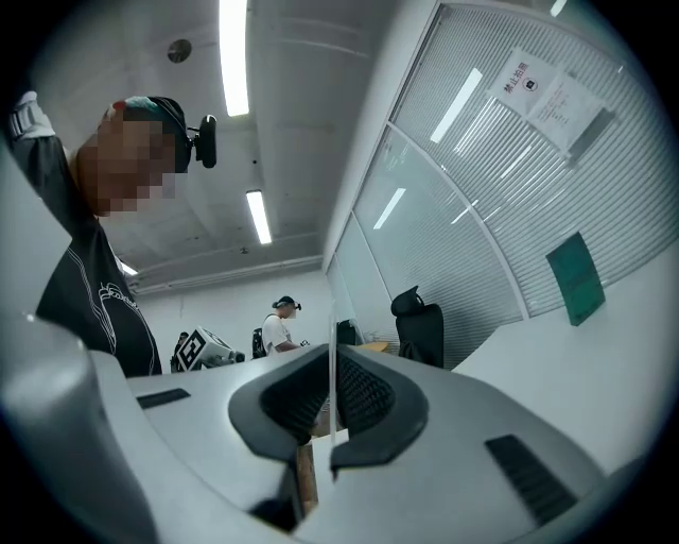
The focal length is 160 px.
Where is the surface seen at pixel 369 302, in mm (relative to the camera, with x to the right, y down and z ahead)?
(430, 465, 2107)

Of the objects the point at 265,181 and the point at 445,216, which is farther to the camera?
the point at 265,181

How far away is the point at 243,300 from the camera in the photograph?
3.438 meters

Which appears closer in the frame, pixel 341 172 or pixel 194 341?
pixel 194 341

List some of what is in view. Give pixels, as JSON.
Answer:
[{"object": "card", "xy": [331, 357]}]

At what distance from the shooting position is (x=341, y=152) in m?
1.936

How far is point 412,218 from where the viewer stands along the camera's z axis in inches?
46.18

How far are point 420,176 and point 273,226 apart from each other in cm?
331.6

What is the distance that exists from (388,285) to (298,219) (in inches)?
108.56

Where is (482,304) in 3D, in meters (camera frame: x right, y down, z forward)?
(0.838, 0.213, 0.734)

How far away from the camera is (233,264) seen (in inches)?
138.36

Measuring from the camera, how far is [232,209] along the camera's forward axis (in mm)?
2903

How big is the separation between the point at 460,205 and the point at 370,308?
164.3 centimetres

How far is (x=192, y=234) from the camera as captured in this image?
2.947 m

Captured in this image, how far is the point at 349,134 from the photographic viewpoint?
5.339ft

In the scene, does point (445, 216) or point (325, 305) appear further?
point (325, 305)

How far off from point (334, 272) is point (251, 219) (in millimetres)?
2233

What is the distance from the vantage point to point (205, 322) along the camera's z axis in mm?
3023
